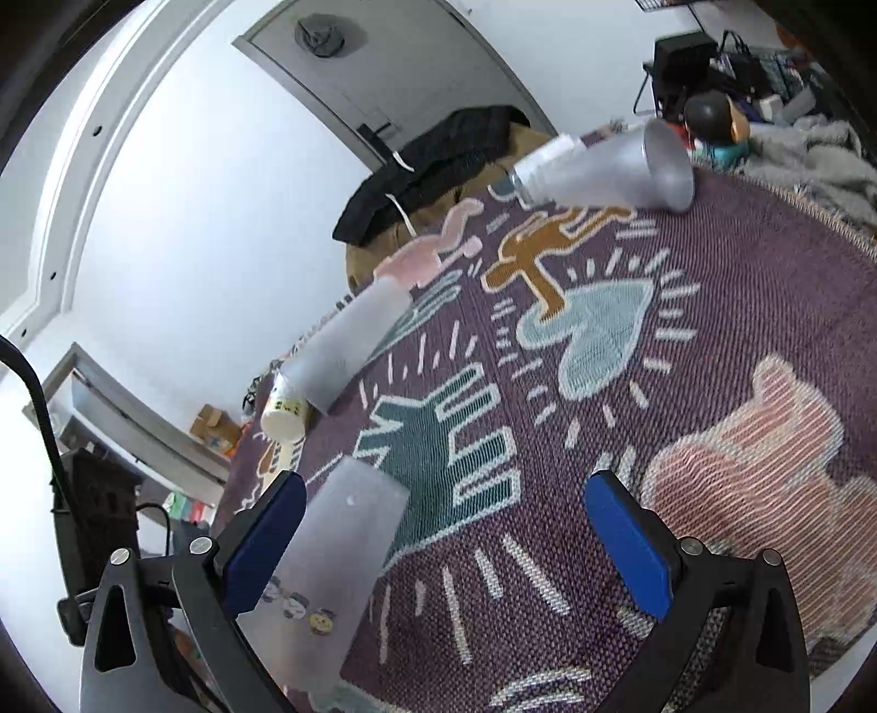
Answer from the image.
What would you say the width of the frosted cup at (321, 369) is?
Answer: 6.8 centimetres or so.
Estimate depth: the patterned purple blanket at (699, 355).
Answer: It's roughly 14.7 centimetres from the lens.
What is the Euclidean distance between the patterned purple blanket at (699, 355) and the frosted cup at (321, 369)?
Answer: Approximately 35.9 centimetres.
